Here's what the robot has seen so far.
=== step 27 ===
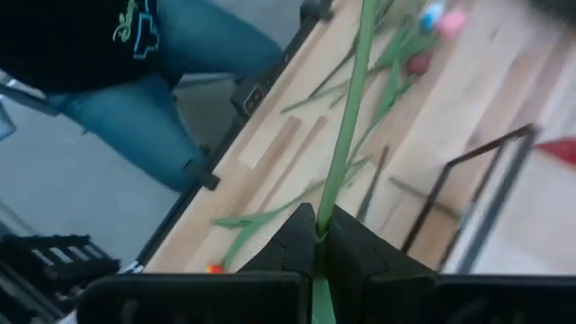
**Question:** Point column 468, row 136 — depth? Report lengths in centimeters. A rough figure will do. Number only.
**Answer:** 46

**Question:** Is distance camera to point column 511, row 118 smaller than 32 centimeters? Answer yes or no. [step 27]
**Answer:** no

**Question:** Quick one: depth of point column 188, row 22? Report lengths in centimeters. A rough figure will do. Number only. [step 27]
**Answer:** 73

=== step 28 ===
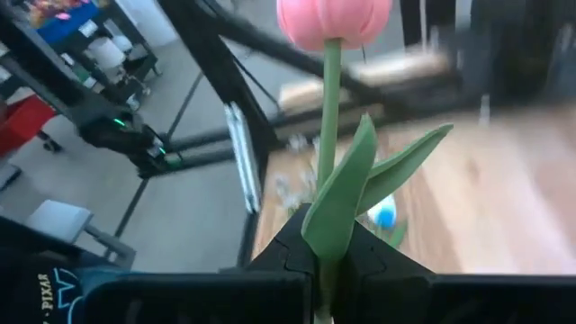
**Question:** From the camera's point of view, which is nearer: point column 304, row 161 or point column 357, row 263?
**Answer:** point column 357, row 263

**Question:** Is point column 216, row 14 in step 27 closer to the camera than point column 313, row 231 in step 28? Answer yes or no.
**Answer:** no

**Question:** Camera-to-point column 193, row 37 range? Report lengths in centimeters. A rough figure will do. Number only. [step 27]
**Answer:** 74

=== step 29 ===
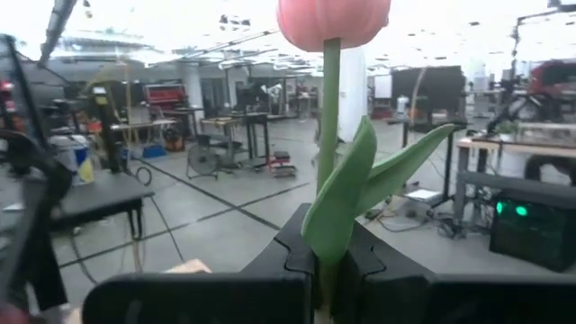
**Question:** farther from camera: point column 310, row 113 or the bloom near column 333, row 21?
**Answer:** point column 310, row 113

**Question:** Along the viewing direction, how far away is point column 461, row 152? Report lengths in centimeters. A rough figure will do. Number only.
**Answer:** 262

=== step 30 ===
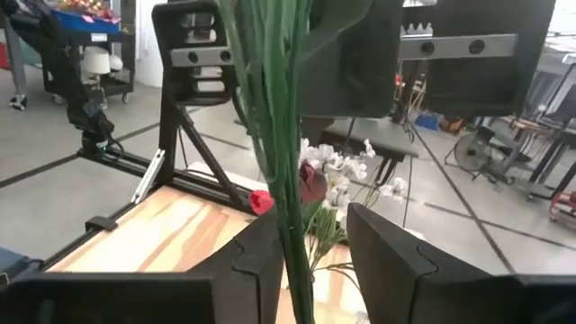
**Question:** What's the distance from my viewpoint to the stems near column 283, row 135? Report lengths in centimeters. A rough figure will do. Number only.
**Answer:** 8

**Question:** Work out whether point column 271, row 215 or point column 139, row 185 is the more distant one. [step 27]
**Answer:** point column 139, row 185

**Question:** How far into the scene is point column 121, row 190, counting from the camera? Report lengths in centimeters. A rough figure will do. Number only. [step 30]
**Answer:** 209

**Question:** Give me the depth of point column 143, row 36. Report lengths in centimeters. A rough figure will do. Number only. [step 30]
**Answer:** 408

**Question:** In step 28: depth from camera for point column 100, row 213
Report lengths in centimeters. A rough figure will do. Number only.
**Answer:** 206

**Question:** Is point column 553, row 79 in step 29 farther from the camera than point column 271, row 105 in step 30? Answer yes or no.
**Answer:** yes

